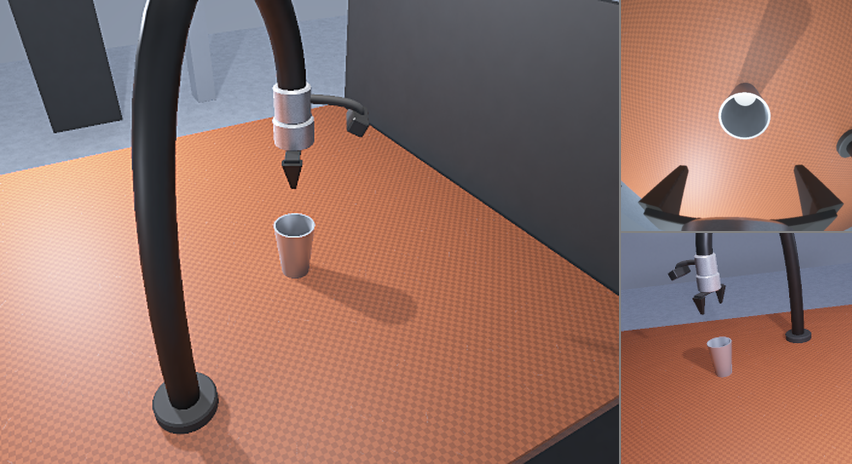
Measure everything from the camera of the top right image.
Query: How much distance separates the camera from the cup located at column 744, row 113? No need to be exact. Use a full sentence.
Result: Measured from the camera, the cup located at column 744, row 113 is 29 centimeters away.
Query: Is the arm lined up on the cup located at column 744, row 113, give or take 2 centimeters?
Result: no
